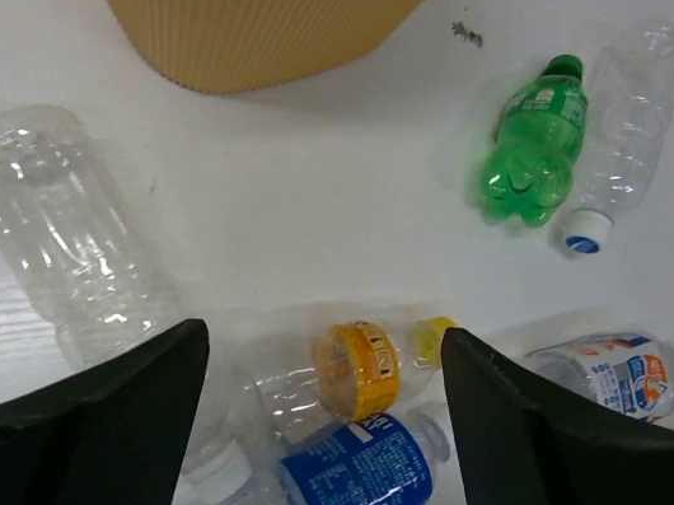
Euclidean distance, fingertips → the yellow-labelled bottle seen at (x=361, y=370) (centimeters)? Answer: The separation between the fingertips and the yellow-labelled bottle seen at (x=361, y=370) measures 12.7 centimetres.
Which side would I find the blue-labelled bottle seen at (x=354, y=485) on relative to my fingers, left or right? Answer: To line up with the blue-labelled bottle seen at (x=354, y=485), the gripper must shift right.
